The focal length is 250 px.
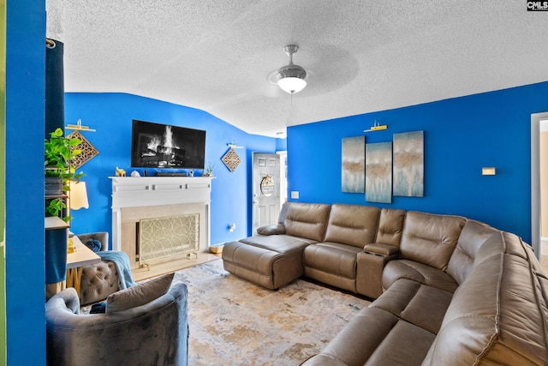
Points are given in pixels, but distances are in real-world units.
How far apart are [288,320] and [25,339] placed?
1.89 m

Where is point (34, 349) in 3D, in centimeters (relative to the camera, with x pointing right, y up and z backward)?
(-103, -72, -108)

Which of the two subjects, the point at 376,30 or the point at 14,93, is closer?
the point at 14,93

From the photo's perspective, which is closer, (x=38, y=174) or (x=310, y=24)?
(x=38, y=174)

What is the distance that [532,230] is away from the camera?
100 inches

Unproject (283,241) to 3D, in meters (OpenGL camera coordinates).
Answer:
(0.14, -0.82, -3.52)

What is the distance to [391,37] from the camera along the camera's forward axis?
2002 millimetres

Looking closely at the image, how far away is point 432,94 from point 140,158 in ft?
13.0

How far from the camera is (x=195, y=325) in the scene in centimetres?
229

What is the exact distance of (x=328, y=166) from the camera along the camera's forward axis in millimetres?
4168

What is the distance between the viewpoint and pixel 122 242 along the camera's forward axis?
3.53 m

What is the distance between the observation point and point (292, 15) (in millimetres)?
1774

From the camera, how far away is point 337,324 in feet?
7.59

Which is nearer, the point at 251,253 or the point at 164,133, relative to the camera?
the point at 251,253

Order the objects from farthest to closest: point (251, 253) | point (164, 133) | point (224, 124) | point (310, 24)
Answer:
point (224, 124) > point (164, 133) > point (251, 253) > point (310, 24)

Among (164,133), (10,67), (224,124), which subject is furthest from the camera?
(224,124)

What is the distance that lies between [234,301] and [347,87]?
9.18ft

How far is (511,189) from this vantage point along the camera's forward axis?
266cm

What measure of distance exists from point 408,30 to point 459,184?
199cm

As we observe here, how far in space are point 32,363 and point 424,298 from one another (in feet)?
7.54

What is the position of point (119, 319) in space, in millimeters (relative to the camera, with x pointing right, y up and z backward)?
(-779, -686, -1263)

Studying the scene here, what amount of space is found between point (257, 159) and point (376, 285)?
3.42 m

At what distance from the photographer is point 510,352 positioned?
0.58 meters
